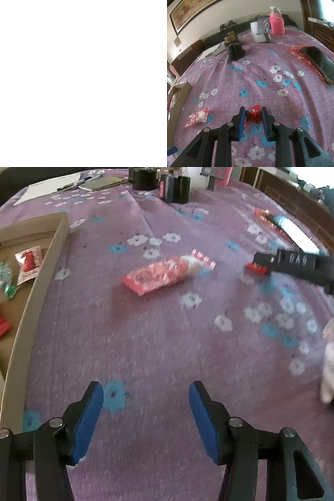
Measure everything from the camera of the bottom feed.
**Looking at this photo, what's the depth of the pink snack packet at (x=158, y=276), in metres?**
approx. 0.171 m

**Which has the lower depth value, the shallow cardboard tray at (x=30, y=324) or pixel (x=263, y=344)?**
the shallow cardboard tray at (x=30, y=324)

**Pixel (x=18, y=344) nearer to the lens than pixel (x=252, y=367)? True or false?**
true

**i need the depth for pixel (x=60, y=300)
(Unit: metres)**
approx. 0.161 m

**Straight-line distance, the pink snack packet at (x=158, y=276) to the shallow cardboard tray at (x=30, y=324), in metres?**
approx. 0.119 m

